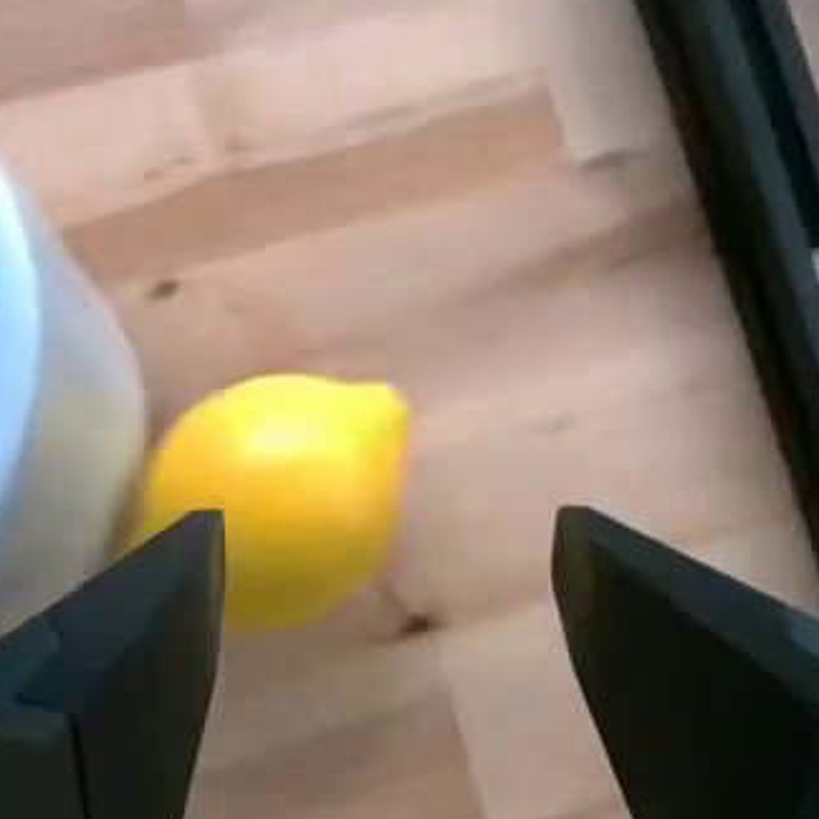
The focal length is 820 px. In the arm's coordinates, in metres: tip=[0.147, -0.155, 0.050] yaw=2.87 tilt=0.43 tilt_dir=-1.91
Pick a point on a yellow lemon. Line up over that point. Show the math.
Yellow lemon: at (266, 501)
Going straight down, the gripper lands at: (361, 511)
Error right in the image ≈ -0.019 m
Error up in the image ≈ 0.004 m
Image right, in the arm's axes = (cos(yaw), sin(yaw)) = (cos(2.87), sin(2.87)) = (-0.963, 0.268)
Image up, in the arm's axes = (-sin(yaw), cos(yaw)) = (-0.268, -0.963)
Move = error right · image right + error up · image up = -0.019 · (-0.963, 0.268) + 0.004 · (-0.268, -0.963) = (0.017, -0.009) m
Target = tip + move = (0.147, -0.155) + (0.017, -0.009) = (0.164, -0.164) m
Length of the move = √(0.017² + (-0.009)²) = 0.019 m
Lined up to begin with (within 0.02 m)? 0.019 < 0.02, so yes
